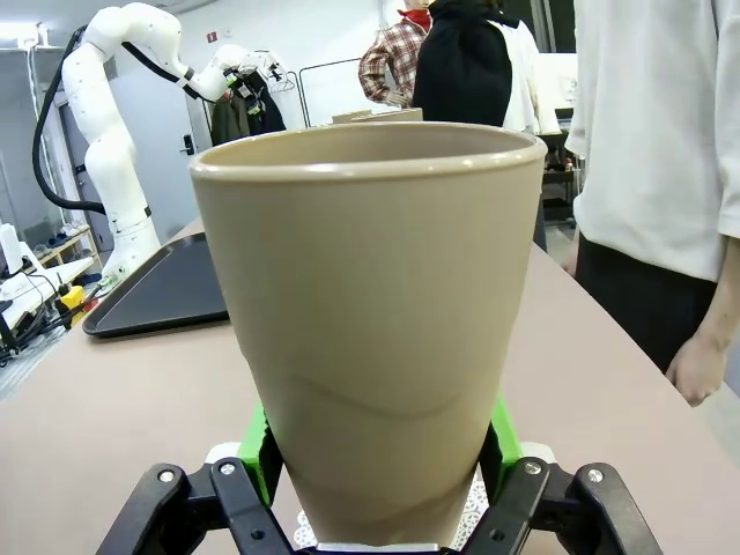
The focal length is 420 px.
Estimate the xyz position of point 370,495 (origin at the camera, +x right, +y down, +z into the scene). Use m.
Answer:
(0.000, 0.054, 0.100)

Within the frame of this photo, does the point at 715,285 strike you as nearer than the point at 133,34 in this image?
Yes

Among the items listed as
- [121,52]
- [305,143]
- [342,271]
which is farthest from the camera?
[121,52]

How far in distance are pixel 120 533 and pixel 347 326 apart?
0.071 m

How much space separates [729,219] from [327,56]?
4.212 m

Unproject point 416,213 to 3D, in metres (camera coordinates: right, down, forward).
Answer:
(0.007, -0.011, 0.061)

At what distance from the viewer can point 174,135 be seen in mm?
3611

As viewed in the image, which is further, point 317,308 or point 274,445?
point 274,445

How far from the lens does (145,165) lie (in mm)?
3730

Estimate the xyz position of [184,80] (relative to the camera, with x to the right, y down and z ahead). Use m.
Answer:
(-0.519, -0.576, 0.982)

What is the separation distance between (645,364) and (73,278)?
1357 millimetres

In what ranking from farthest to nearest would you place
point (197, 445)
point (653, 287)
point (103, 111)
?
point (103, 111) → point (653, 287) → point (197, 445)

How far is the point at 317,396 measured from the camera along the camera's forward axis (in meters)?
0.083

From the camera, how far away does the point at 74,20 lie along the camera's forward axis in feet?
8.526

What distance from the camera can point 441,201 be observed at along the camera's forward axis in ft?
0.199

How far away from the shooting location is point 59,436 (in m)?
0.259

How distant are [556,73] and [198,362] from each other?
9.927 feet

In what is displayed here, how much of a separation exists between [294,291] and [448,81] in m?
1.807

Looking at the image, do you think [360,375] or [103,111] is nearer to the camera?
[360,375]

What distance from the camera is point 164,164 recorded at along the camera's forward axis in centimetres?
372.4

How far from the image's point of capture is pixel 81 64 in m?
0.693

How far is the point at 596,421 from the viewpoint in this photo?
20.4 centimetres

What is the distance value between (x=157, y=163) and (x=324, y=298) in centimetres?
441.2
